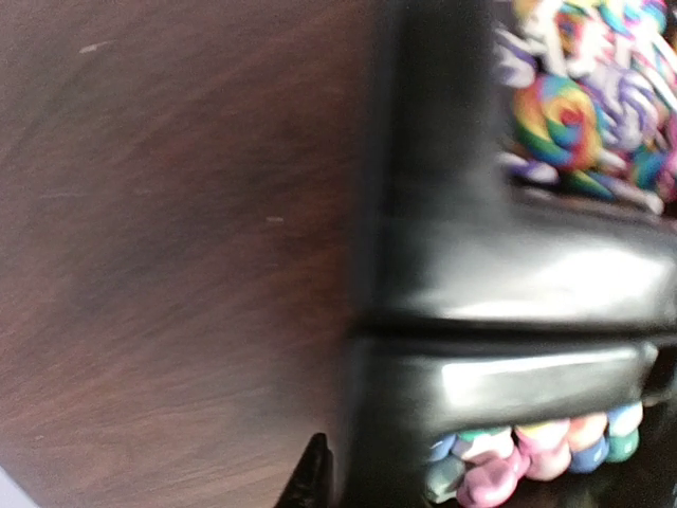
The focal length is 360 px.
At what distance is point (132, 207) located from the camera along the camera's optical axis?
10.0 centimetres

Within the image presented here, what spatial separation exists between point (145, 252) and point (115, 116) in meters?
0.046

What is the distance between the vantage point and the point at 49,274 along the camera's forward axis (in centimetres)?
10.7

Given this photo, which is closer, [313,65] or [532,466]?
[313,65]

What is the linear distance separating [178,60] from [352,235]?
7.6 cm

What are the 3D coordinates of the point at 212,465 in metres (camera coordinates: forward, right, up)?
(0.133, -0.060, -0.088)

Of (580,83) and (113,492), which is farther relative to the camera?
(113,492)

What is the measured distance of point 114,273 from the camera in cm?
10.6

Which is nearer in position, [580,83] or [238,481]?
[580,83]

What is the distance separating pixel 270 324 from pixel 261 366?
0.017 meters

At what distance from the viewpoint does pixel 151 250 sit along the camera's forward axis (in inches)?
4.10

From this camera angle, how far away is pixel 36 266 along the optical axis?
10.6 centimetres

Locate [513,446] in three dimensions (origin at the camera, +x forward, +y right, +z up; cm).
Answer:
(11.3, 6.3, -6.9)

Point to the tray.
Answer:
(476, 275)

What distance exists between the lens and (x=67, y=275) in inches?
4.21

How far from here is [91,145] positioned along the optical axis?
0.306 feet

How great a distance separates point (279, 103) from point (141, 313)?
85mm

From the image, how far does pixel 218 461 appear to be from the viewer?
132 millimetres
